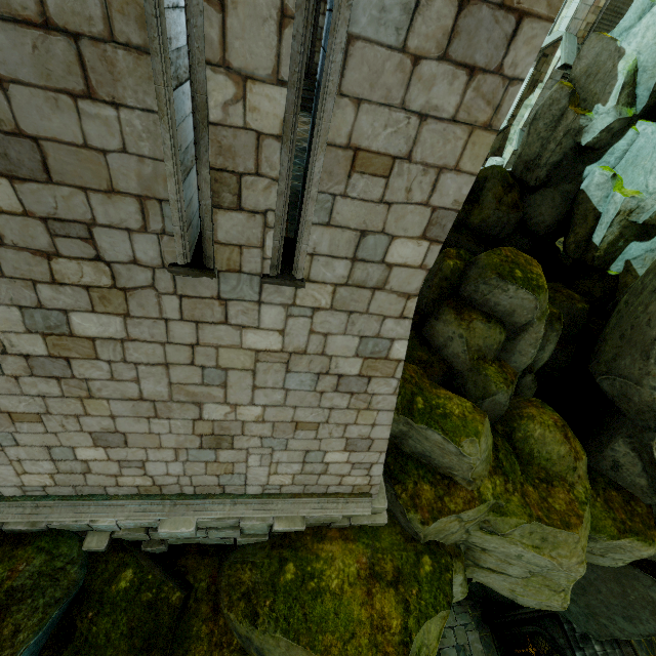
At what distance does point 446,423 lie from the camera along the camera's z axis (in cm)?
730

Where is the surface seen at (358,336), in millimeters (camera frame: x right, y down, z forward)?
(399, 115, 4324)

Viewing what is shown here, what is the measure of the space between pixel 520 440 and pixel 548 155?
11.3m

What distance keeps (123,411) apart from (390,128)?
4829 mm

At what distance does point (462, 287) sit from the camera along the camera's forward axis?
371 inches

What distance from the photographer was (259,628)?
5762mm

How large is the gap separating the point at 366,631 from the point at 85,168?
7.96 meters

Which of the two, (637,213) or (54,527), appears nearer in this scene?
(54,527)

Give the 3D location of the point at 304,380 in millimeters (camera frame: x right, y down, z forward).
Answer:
(-329, 754, 4684)

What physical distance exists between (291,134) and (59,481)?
6.38 metres

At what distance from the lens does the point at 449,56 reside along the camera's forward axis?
2432 mm

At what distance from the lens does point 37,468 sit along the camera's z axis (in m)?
5.15

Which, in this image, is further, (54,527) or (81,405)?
(54,527)

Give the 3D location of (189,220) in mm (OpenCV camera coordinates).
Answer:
(-1404, -1083, 3316)

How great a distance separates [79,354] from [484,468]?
8.11 meters

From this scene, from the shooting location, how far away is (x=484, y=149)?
9.55ft

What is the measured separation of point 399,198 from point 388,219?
232mm

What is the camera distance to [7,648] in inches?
176

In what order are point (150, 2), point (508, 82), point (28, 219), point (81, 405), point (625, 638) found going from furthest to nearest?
point (625, 638)
point (81, 405)
point (28, 219)
point (508, 82)
point (150, 2)

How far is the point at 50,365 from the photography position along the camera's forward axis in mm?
4066

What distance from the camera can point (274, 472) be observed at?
591cm

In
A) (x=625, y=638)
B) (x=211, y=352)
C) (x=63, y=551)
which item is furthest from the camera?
(x=625, y=638)

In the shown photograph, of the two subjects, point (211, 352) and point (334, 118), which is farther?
point (211, 352)
